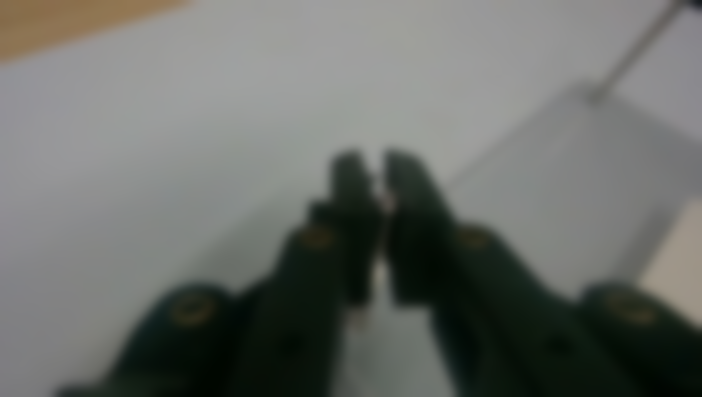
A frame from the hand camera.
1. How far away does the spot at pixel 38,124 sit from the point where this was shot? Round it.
5in
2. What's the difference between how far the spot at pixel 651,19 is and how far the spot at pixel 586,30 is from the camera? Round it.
2in
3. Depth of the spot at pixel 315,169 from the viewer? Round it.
6in
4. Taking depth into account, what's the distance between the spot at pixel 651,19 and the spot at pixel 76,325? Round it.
19in
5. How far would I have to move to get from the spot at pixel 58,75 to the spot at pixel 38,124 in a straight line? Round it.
1in
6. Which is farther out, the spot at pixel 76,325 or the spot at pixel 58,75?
the spot at pixel 58,75
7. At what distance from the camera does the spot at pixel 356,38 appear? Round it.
8in
